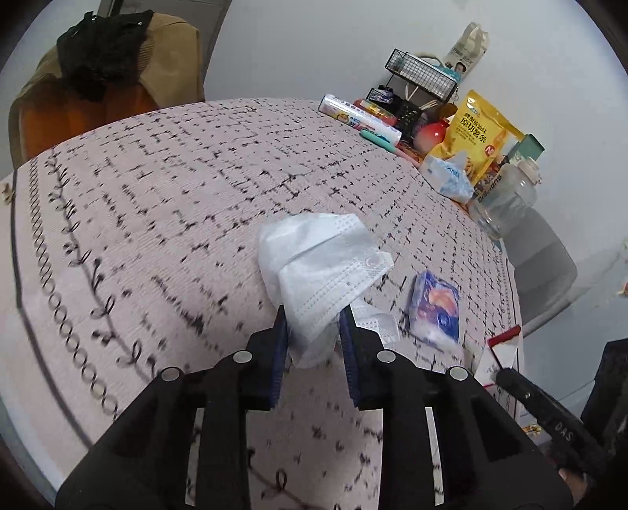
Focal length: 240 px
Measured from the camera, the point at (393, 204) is 13.0 inches away.
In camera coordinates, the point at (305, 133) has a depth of 14.6 inches.
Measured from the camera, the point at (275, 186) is 9.5 inches away.
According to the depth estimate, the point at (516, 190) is 15.6 inches from the camera.
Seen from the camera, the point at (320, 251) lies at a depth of 4.5 inches.
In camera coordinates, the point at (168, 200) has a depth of 6.8 inches.
